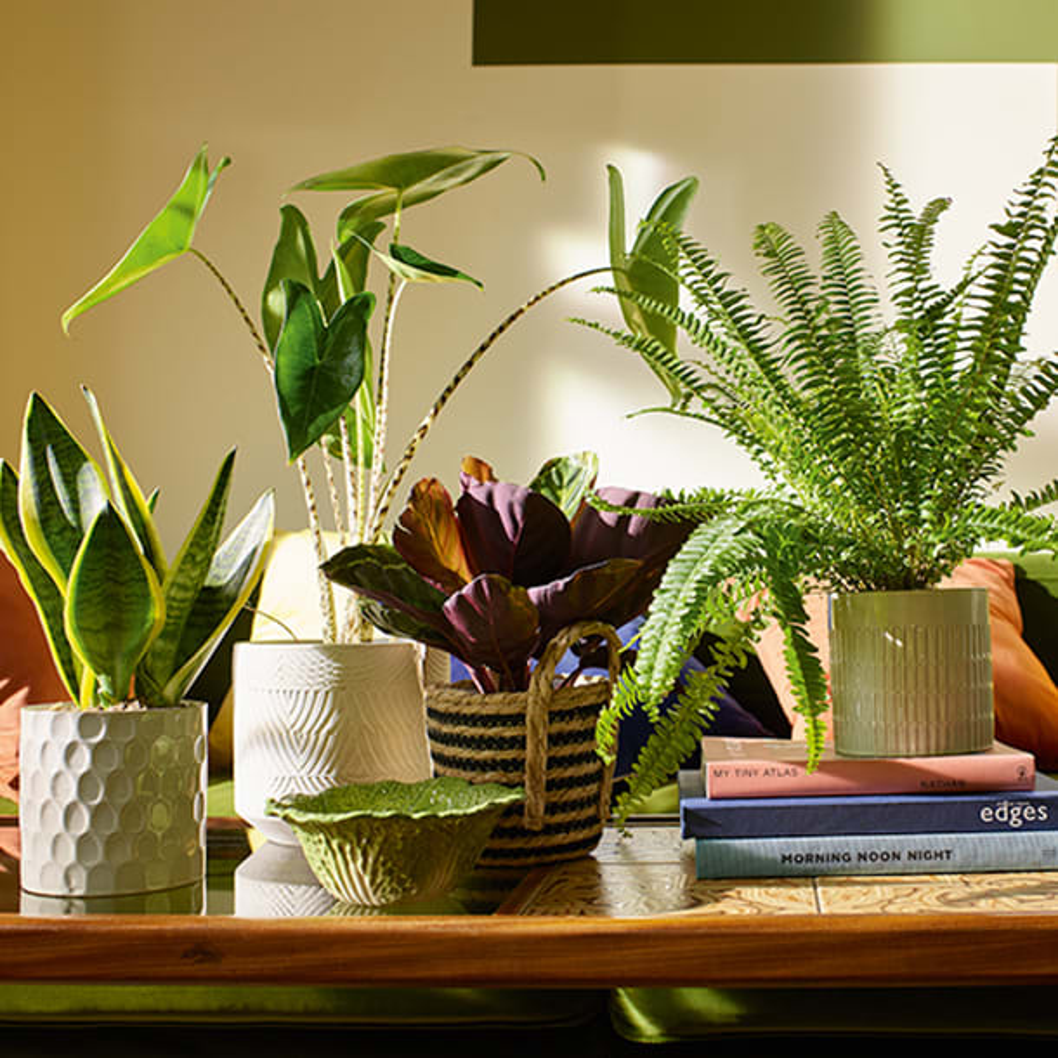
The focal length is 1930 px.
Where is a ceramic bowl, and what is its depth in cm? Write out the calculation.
Location: (394, 836)
Opposite edges: (300, 843), (522, 798)
Span in pixels = sqrt((522 - 300)^2 + (843 - 798)^2) = 227 px
Real span: about 15.5 cm
Depth = focal length * real span / span in pixels = 1930 * 15.5 / 227 = 131.8 cm
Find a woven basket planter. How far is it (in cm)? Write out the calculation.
Location: (531, 755)
Opposite edges: (543, 862), (548, 644)
Span in pixels = sqrt((548 - 543)^2 + (862 - 644)^2) = 218 px
Real span: about 16.3 cm
Depth = focal length * real span / span in pixels = 1930 * 16.3 / 218 = 144.3 cm
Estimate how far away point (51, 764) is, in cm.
139.3
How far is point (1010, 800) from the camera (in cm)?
138.7
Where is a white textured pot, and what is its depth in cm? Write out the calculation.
Location: (325, 720)
Opposite edges: (235, 757), (422, 680)
Span in pixels = sqrt((422 - 235)^2 + (757 - 680)^2) = 202 px
Real span: about 15.5 cm
Depth = focal length * real span / span in pixels = 1930 * 15.5 / 202 = 148.1 cm
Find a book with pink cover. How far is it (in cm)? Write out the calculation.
Location: (855, 774)
Opposite edges: (703, 767), (1032, 774)
Span in pixels = sqrt((1032 - 703)^2 + (774 - 767)^2) = 329 px
Real span: about 24.0 cm
Depth = focal length * real span / span in pixels = 1930 * 24.0 / 329 = 140.8 cm
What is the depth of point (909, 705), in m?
1.440
